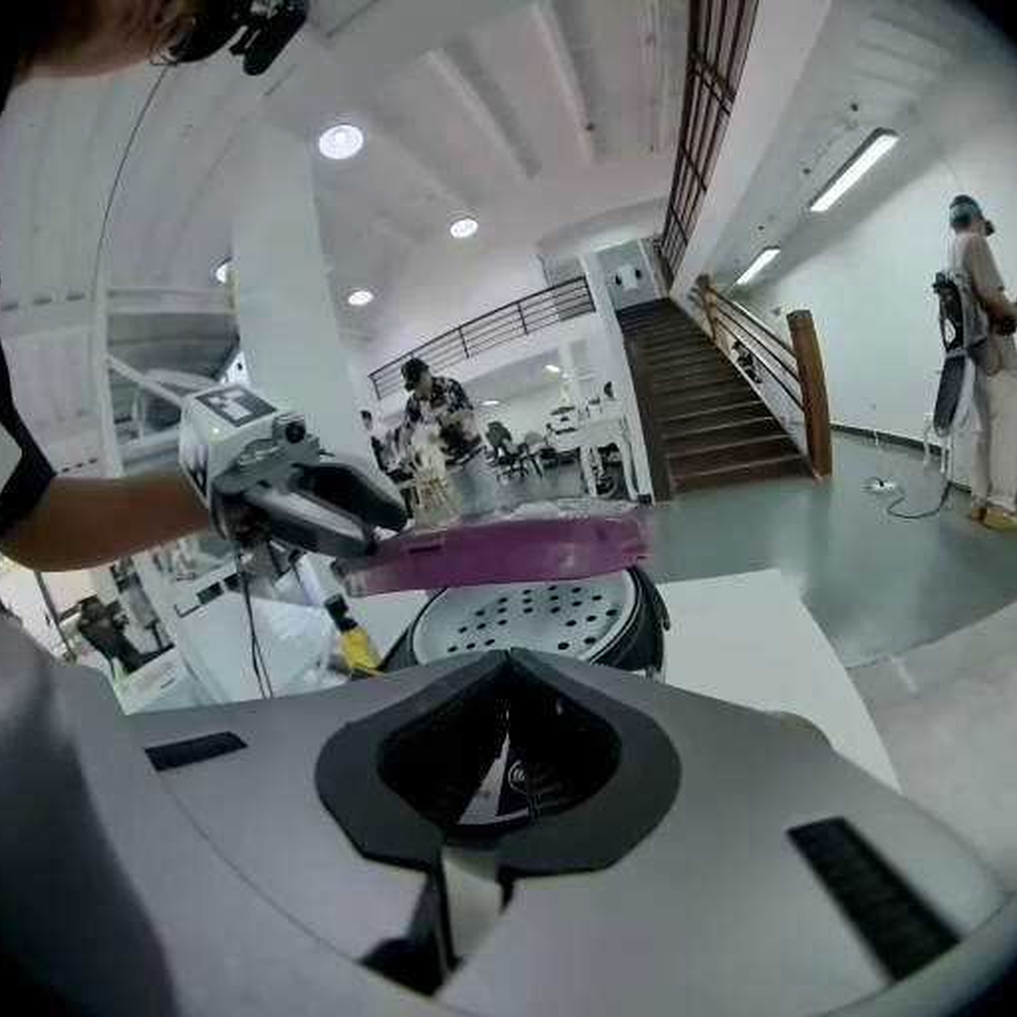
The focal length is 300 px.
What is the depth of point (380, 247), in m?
5.113
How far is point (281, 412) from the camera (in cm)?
21.0
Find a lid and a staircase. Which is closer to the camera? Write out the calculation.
Lid: pixel (577, 539), depth ≈ 16.0 cm
Staircase: pixel (722, 435), depth ≈ 245.7 cm
Comparison: 16.0 < 245.7
Answer: lid
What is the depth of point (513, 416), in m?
6.919
